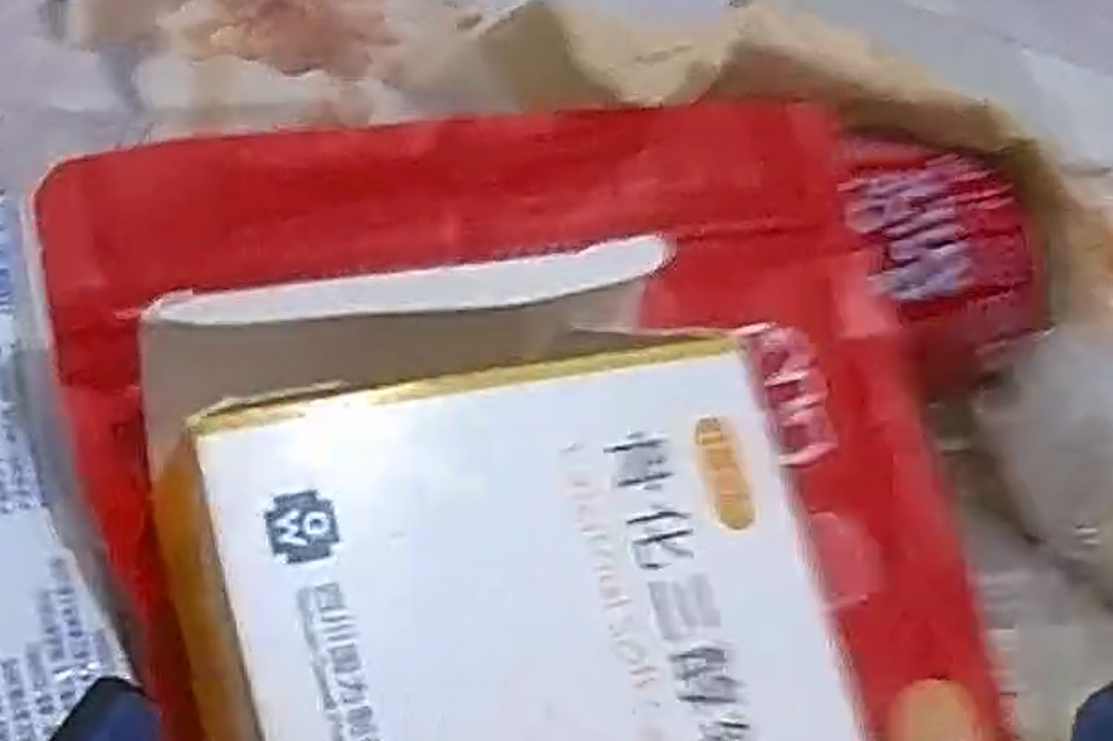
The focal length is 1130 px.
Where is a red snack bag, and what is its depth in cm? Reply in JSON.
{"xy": [459, 221], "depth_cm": 15.3}
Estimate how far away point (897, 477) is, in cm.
18.7
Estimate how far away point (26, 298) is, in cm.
16.0
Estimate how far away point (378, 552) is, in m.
0.115
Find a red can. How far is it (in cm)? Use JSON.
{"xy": [926, 257], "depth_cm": 20.8}
